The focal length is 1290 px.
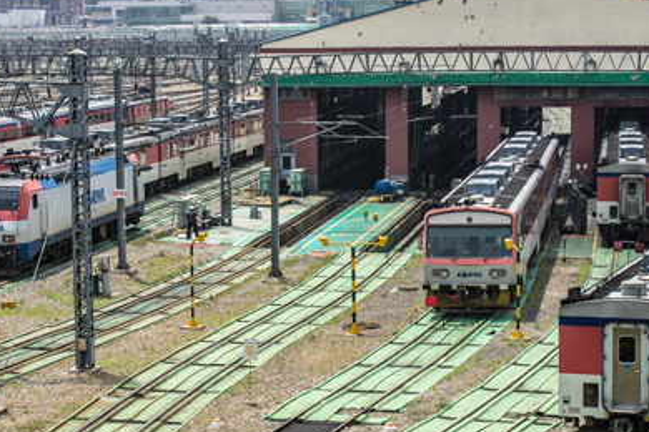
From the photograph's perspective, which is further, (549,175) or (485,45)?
(485,45)

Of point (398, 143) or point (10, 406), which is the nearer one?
point (10, 406)

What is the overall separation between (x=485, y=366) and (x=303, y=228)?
67.1 feet

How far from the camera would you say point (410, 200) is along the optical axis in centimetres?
5257

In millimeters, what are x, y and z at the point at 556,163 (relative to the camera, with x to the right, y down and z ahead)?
(8451, -1901, 47411)

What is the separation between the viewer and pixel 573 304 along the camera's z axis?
814 inches

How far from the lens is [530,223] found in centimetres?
3600

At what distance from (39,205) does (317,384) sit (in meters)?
15.0

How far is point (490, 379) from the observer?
26.2 metres

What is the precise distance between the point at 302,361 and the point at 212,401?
3694 millimetres

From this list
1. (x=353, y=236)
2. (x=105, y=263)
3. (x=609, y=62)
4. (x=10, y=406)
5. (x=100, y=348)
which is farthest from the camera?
(x=609, y=62)

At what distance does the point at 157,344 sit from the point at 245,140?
37.4m

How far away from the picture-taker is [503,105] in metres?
54.4

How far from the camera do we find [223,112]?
159 feet

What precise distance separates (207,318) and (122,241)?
6493 millimetres

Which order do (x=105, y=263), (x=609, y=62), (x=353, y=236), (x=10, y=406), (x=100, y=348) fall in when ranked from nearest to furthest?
1. (x=10, y=406)
2. (x=100, y=348)
3. (x=105, y=263)
4. (x=353, y=236)
5. (x=609, y=62)

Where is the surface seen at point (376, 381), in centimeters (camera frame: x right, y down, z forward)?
(107, 338, 2633)

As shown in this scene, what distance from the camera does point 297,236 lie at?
150 feet

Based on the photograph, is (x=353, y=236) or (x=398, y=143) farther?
(x=398, y=143)

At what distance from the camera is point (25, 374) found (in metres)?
27.0

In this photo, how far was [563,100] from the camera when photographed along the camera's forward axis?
2096 inches

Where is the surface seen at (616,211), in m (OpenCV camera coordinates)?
(9.09, -0.12, 40.50)

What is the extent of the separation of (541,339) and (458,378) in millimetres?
3942
